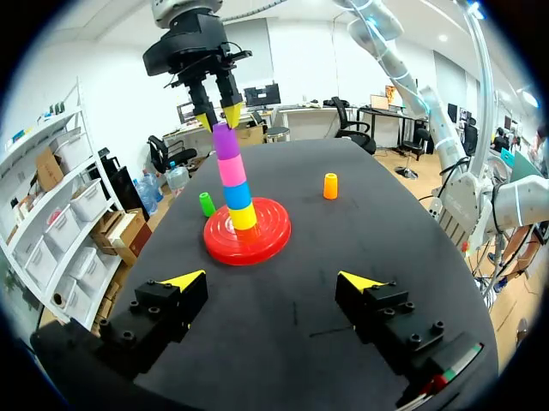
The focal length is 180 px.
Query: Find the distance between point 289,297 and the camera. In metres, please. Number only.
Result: 0.23
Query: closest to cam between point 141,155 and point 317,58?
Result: point 141,155
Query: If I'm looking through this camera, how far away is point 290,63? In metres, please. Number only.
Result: 2.46
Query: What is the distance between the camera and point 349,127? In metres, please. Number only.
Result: 2.15
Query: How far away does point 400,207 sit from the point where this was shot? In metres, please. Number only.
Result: 0.36
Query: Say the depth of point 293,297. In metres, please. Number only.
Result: 0.23
